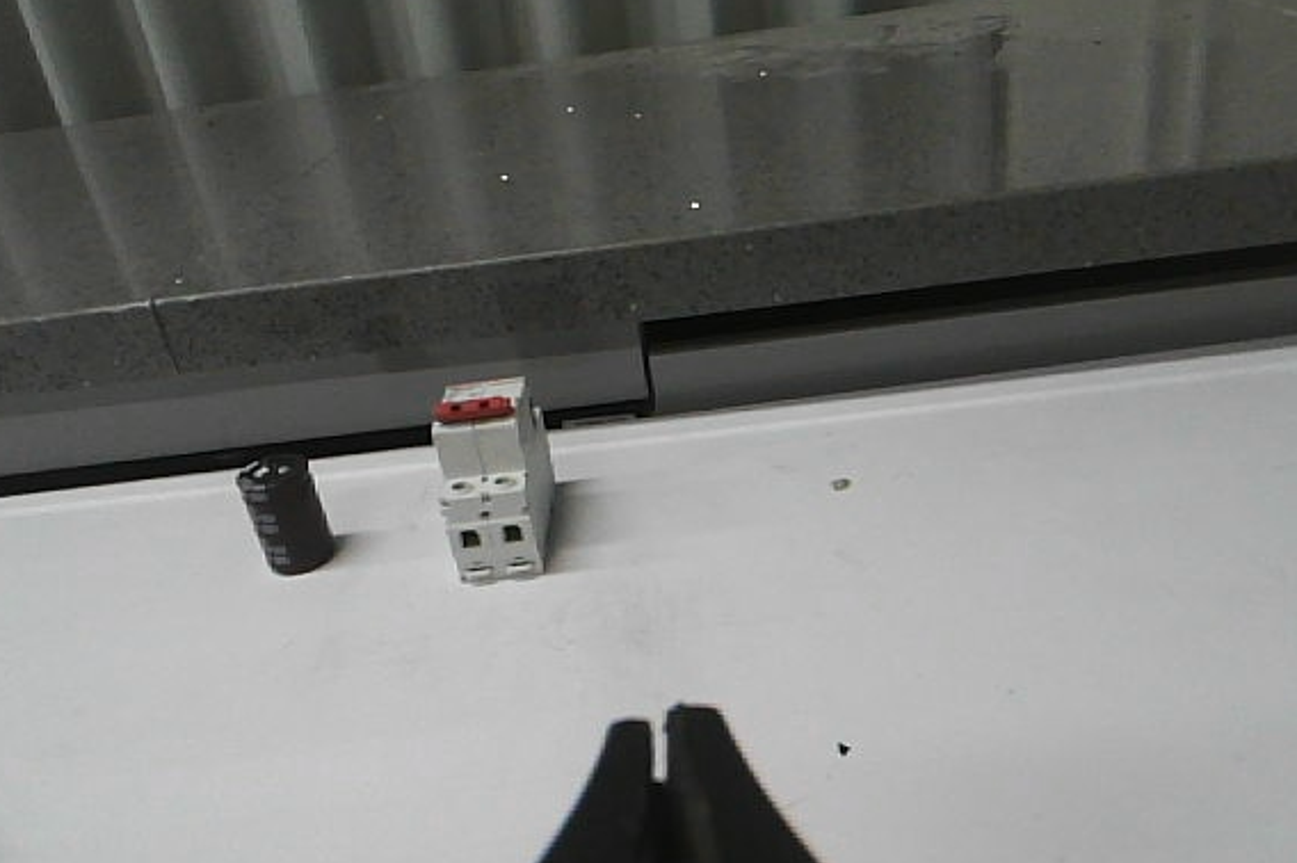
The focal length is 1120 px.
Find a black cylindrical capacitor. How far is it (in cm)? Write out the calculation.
Pixel: (279, 492)
Edges: (266, 456), (306, 571)
Size in pixels = √((306 - 266)² + (571 - 456)²) = 122 px
True size ≈ 5.3 cm
Distance = focal length × true size / size in pixels = 1120 × 5.3 / 122 = 48.7 cm
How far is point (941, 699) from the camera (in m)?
0.372
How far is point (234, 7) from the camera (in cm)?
106.0
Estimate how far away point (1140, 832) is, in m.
0.315
